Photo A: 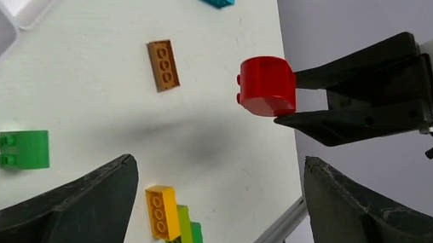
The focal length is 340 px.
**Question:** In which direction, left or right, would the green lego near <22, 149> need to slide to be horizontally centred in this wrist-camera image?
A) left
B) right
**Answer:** B) right

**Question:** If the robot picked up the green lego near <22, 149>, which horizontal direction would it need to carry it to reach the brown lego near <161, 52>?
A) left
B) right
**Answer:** B) right

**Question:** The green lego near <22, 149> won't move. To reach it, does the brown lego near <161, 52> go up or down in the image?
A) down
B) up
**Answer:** A) down

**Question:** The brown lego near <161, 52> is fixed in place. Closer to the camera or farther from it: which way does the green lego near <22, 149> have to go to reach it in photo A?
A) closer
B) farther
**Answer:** B) farther

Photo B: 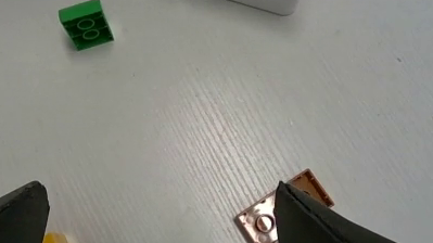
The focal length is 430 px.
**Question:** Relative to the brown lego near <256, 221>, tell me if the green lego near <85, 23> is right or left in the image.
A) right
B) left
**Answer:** B) left

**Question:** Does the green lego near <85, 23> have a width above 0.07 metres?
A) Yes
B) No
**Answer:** B) No

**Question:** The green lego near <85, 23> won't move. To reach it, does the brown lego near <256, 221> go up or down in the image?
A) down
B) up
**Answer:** B) up

